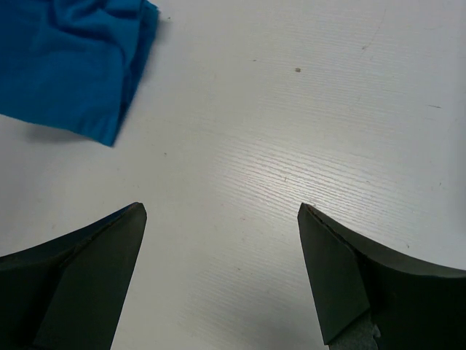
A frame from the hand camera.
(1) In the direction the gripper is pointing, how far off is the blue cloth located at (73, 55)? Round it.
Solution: Roughly 10 inches.
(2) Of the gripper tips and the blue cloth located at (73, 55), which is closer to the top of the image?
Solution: The blue cloth located at (73, 55).
